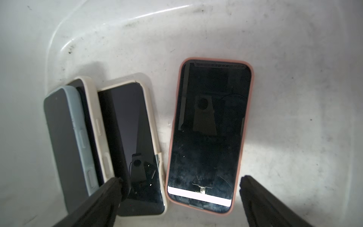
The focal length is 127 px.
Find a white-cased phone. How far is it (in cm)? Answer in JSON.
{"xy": [133, 137], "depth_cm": 14.8}
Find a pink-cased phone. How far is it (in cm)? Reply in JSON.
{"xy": [210, 133], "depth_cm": 13.2}
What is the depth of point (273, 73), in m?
0.12
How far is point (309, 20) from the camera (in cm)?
11.5
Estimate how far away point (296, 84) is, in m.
0.12
